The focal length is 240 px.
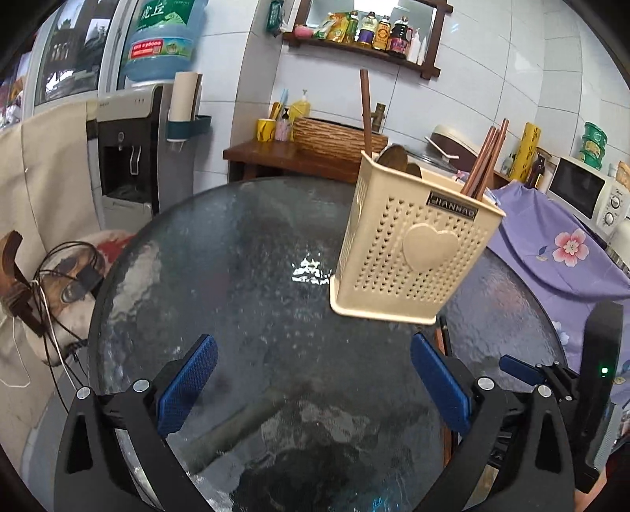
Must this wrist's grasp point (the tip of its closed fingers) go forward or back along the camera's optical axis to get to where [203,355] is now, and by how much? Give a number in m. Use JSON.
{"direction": "back", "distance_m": 0.037}

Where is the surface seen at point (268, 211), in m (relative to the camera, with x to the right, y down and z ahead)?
(-0.082, -0.094, 0.413)

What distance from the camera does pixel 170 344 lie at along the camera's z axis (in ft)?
0.59

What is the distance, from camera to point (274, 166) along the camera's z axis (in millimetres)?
781

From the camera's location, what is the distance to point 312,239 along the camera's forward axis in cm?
36.7

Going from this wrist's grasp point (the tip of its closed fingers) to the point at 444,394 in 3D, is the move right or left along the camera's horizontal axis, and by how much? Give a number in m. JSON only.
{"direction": "right", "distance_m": 0.049}

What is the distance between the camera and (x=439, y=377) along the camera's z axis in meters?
0.08

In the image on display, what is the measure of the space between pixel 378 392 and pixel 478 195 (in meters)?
0.22

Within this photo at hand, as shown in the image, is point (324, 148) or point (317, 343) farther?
point (324, 148)

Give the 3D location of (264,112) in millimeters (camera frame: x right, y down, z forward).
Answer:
(-249, -746, 994)

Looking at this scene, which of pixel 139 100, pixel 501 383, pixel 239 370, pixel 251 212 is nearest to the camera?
pixel 239 370

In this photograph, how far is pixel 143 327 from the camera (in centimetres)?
18.2

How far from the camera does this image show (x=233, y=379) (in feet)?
0.56

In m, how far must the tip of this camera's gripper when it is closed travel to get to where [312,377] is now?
0.08

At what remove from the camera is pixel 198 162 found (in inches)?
33.48

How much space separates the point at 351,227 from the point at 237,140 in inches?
33.42

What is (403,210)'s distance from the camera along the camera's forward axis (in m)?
0.18

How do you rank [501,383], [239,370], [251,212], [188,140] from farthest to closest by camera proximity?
[188,140], [251,212], [501,383], [239,370]

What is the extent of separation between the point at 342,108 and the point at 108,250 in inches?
44.62

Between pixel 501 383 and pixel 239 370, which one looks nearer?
pixel 239 370

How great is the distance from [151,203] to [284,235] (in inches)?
24.84

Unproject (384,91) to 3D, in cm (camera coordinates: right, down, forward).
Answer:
(34.0, -84.6, 92.5)

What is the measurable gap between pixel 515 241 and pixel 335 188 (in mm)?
676

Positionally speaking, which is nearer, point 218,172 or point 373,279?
point 373,279

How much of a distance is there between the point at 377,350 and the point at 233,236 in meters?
0.24

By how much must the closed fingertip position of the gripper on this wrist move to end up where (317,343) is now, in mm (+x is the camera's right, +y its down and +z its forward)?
(2, 38, 88)

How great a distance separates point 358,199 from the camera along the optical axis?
205 millimetres
